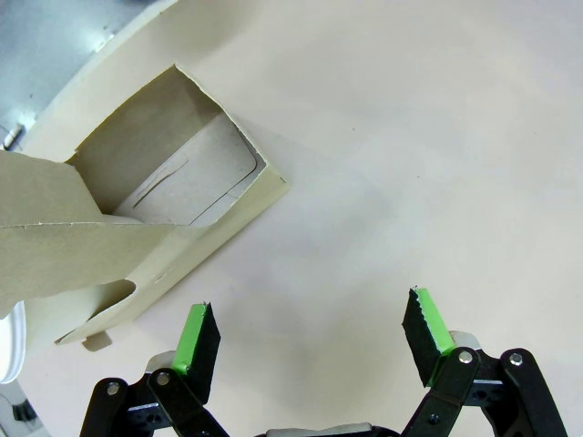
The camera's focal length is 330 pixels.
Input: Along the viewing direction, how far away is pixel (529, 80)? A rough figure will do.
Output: Somewhere near 217 mm.
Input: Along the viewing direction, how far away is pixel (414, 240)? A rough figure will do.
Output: Somewhere near 228 mm.
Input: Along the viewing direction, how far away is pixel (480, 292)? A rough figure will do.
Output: Somewhere near 218 mm.
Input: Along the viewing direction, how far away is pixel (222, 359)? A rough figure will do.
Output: Somewhere near 244 mm.
